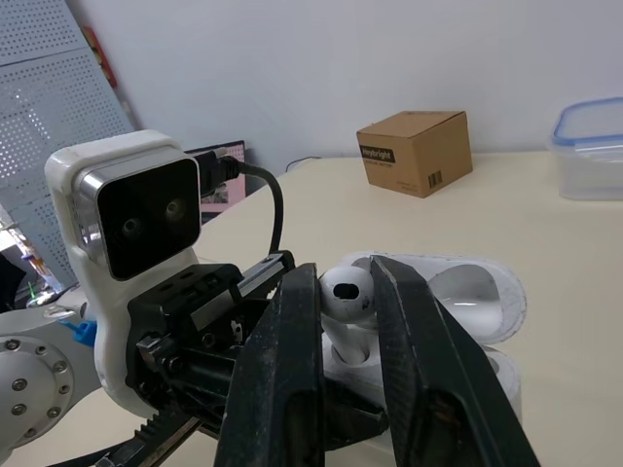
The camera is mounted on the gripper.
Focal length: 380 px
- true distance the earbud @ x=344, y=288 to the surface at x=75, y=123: 55in
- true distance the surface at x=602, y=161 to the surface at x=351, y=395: 17in
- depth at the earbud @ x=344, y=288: 4in
